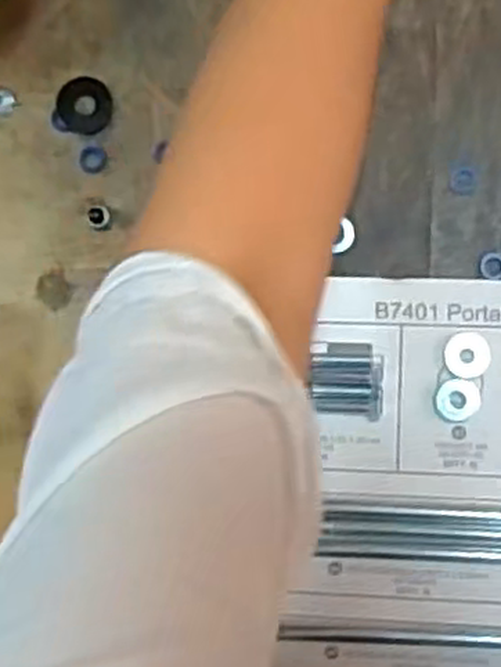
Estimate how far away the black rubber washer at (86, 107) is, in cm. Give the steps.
Opposite edges: (84, 75), (84, 138)
Real size: about 3.3 cm
Size in pixels = 138 - 75 = 63 px
Focal length: about 880 px
Distance = focal length * real size / size in pixels = 880 * 3.3 / 63 = 46.1 cm
